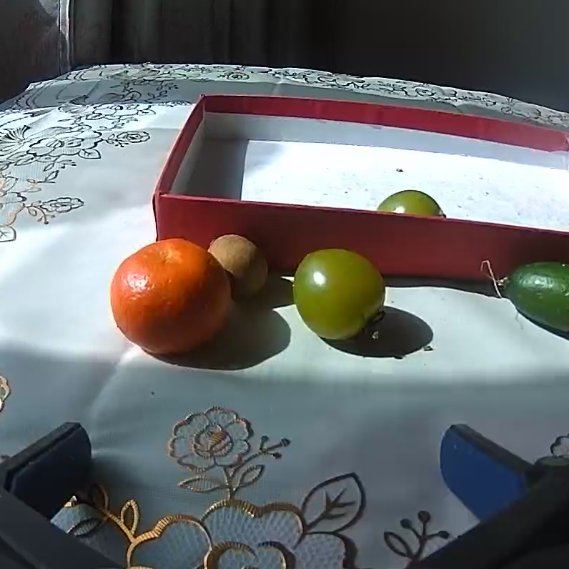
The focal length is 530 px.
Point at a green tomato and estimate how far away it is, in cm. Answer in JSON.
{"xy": [338, 292], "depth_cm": 18.9}
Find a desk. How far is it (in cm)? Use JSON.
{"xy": [317, 392], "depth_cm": 17.8}
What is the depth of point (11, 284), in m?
0.221
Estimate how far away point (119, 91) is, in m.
0.502
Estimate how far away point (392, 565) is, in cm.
11.9
